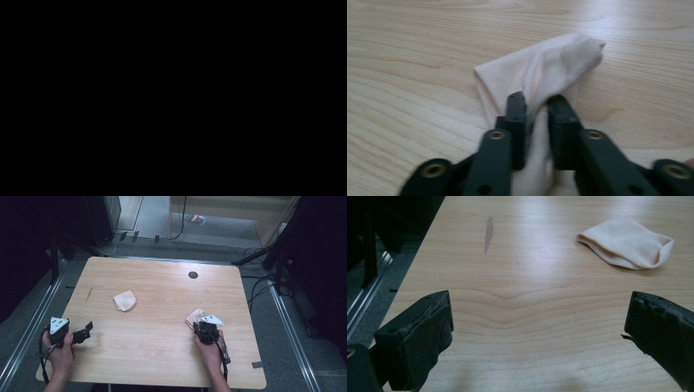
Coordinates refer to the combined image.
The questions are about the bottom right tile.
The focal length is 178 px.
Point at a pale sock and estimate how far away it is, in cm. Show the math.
Location: (627, 242)
Edges: (592, 227), (664, 262)
Span in the image = sqrt((664 - 592)^2 + (262 - 227)^2) = 80 px
True span ≈ 9.0 cm
Distance from the camera = focal length * true span / span in the image = 178 * 9.0 / 80 = 20.0 cm
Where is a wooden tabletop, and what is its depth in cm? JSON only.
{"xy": [527, 310], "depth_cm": 14.7}
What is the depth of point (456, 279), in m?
0.164
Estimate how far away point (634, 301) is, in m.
0.083
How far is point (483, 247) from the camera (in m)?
0.201
